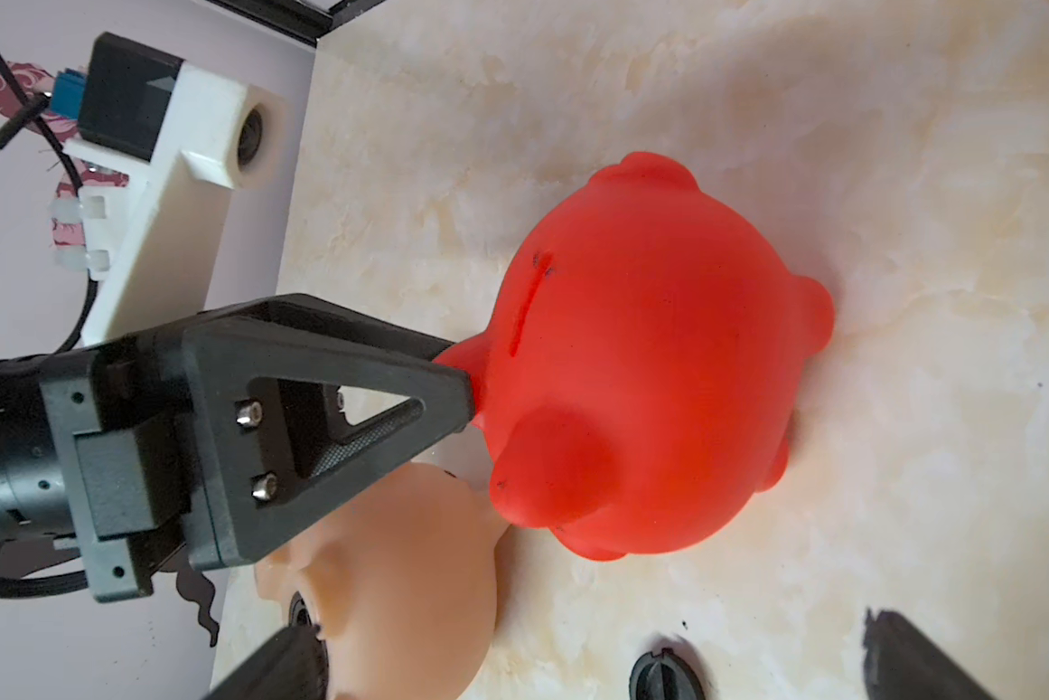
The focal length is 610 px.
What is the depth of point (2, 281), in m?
0.530
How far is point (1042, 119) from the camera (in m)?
0.186
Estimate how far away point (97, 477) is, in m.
0.158
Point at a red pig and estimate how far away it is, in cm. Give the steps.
Location: (640, 354)
Edge pixels: (512, 522), (759, 233)
Apparent size = sqrt((759 - 512)**2 + (522 - 233)**2) = 380 px
Actual size ~ 10.3 cm
Distance = focal length * actual size / apparent size = 610 * 10.3 / 380 = 16.5 cm
